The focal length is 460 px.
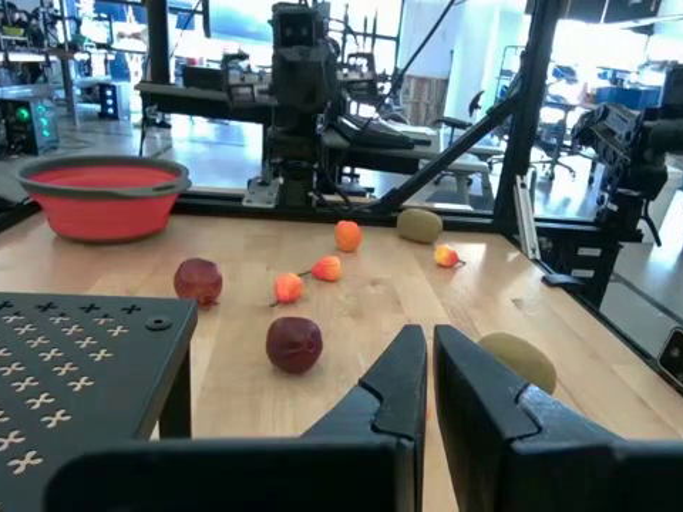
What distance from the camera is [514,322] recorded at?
1.622 feet

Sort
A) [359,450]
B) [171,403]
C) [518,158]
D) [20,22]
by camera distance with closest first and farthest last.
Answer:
1. [359,450]
2. [171,403]
3. [518,158]
4. [20,22]

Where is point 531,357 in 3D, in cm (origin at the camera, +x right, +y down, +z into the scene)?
(15.1, 8.1, 35.2)

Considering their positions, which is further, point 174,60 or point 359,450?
point 174,60

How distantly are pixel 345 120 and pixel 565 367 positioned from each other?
35.19 inches

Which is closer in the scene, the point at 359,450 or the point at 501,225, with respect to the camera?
the point at 359,450

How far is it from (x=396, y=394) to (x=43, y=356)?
0.478 ft

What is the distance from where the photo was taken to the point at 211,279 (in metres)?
0.469

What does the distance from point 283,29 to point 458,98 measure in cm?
472.8

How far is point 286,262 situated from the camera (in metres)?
0.598

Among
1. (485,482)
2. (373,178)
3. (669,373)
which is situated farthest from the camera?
(373,178)

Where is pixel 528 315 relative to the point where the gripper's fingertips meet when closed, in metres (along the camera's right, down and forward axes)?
(0.197, 0.048, 0.407)

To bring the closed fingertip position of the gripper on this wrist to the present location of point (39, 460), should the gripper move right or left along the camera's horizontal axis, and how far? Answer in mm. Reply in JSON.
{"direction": "left", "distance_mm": 97}

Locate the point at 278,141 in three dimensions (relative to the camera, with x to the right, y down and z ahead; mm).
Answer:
(-94, -174, 712)

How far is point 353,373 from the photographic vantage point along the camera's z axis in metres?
0.391

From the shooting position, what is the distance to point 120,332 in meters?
0.182

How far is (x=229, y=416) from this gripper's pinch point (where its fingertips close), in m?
0.266

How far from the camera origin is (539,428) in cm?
5.8

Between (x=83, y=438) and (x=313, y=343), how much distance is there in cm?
25.2

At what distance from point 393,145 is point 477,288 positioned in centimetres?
63.1

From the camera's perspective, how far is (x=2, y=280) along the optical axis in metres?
0.498

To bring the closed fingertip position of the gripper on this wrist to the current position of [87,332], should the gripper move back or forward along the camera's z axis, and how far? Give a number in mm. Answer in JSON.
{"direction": "forward", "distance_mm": 72}

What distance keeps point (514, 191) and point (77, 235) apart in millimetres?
642

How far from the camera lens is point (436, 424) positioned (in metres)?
0.338

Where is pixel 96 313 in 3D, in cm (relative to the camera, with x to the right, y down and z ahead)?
(-9.8, 2.3, 19.2)

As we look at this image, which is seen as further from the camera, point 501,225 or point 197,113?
point 197,113

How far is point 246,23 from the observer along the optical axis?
1.131 m
